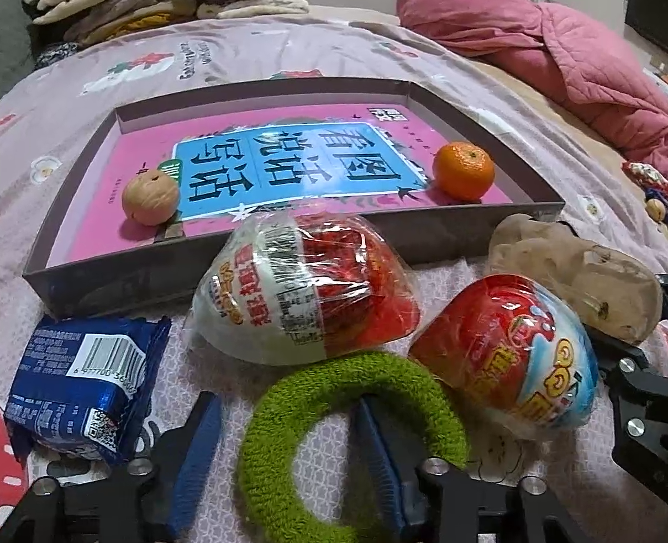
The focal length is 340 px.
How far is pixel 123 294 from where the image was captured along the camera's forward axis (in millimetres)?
131

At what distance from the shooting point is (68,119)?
29.0 cm

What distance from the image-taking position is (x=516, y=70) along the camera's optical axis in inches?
25.10

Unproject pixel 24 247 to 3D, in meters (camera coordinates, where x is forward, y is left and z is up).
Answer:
(0.159, 0.205, 0.024)

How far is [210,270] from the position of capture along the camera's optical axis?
0.351 ft

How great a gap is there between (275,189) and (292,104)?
6.11 inches

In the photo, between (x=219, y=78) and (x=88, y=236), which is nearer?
(x=88, y=236)

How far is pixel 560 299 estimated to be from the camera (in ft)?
0.35

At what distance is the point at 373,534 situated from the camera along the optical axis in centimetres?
7.9

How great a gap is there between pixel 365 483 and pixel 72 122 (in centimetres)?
43.8

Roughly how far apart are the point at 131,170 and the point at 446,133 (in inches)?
10.53

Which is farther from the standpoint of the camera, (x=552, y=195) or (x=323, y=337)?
(x=552, y=195)

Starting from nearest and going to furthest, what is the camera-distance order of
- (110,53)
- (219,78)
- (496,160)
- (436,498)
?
(436,498) → (496,160) → (219,78) → (110,53)

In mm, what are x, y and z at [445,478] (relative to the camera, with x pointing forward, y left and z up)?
(69, -29, -49)

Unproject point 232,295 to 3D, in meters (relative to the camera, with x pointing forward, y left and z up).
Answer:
(0.097, 0.030, -0.007)

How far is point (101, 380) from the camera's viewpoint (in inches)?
3.56

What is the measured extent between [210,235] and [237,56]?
0.46 m

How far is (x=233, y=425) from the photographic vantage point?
109 millimetres

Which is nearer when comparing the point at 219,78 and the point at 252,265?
the point at 252,265

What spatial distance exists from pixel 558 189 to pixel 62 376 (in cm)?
37.0

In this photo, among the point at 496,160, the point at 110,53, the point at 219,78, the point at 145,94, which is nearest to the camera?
the point at 496,160

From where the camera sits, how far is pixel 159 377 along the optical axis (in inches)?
4.62
